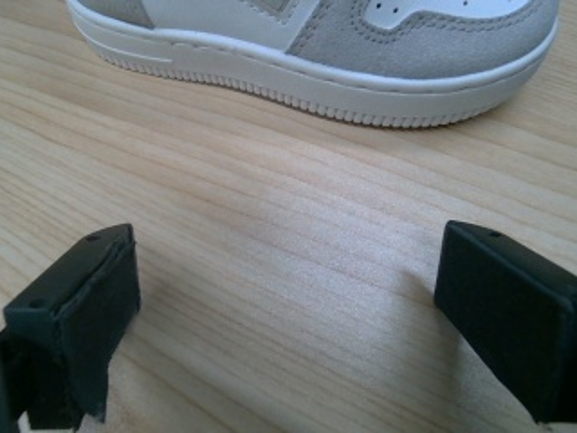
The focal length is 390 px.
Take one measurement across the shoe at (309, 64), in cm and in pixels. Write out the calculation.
Physical size ≈ 14.4 cm
Opposite edges: (116, 64), (540, 64)
Size in pixels = 540 − 116 = 424 px
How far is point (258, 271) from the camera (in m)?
0.11
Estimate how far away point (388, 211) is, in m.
0.12
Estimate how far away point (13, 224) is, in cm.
11.6
